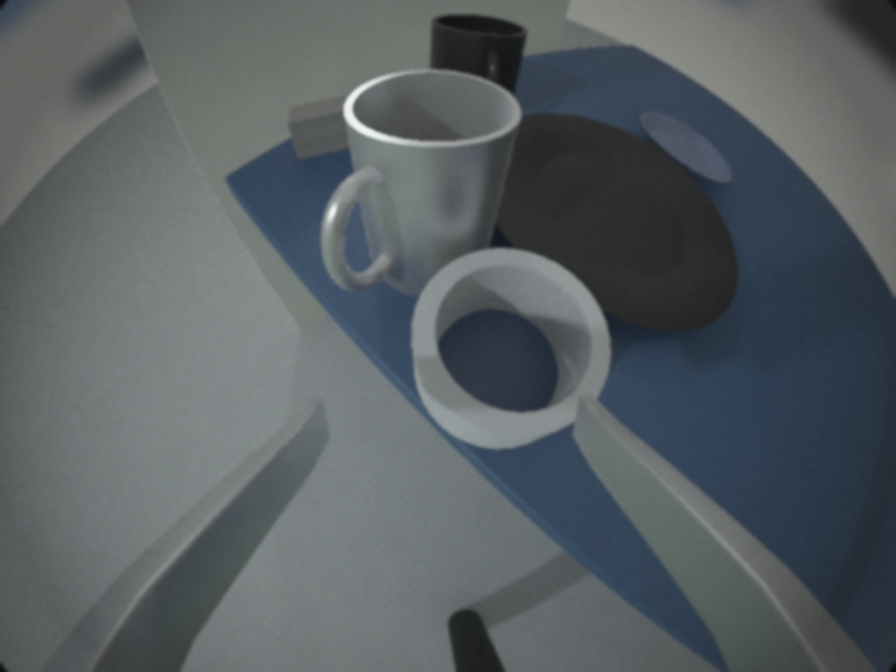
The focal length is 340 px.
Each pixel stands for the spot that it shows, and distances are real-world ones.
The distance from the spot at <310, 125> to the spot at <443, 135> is 5.6 inches.
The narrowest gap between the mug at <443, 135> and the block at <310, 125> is 4.0 inches.
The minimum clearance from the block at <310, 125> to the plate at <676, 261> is 4.2 inches.
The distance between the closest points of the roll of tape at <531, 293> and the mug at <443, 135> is 0.3 inches.
